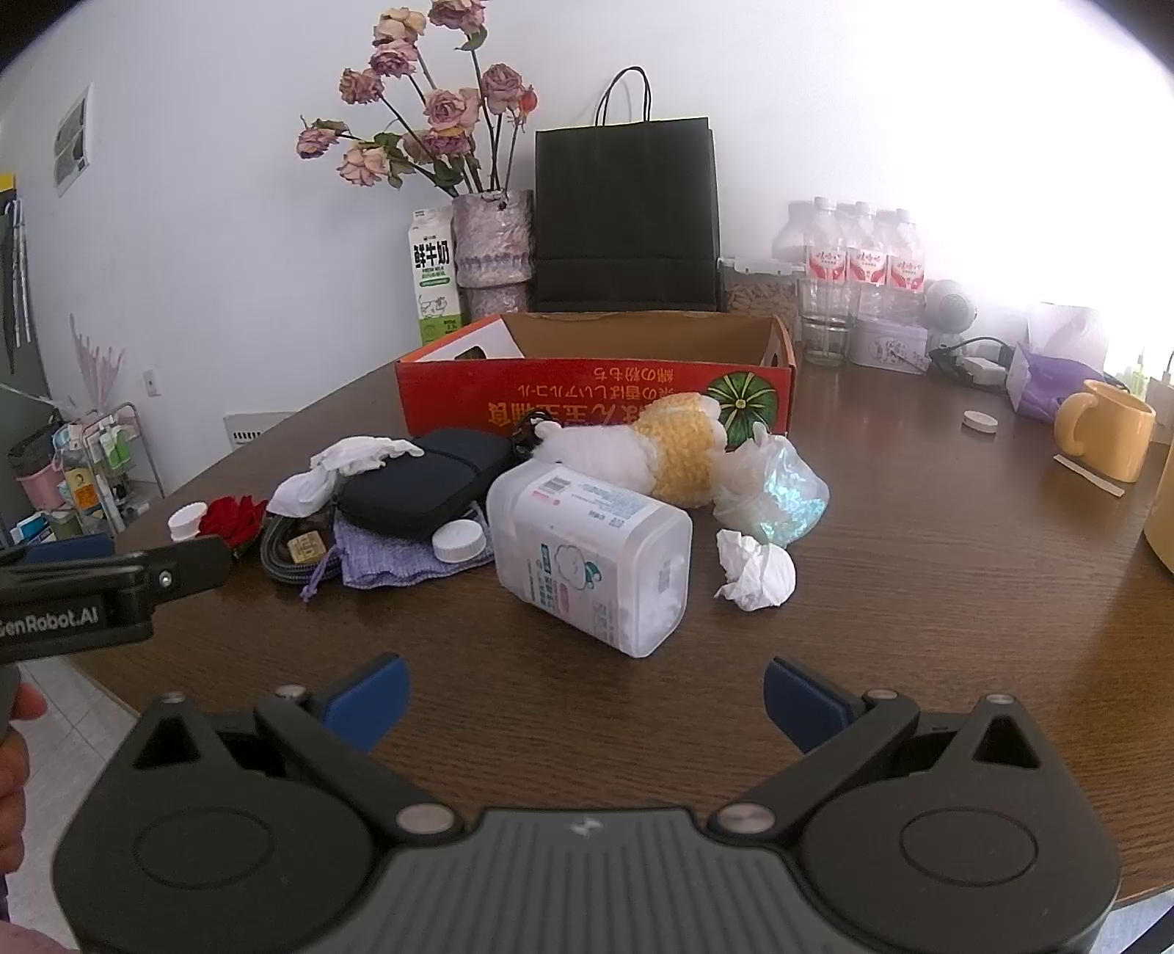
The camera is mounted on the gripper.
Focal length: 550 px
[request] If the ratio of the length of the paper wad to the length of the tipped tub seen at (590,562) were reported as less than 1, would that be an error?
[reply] no
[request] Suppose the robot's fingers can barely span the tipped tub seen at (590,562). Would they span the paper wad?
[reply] yes
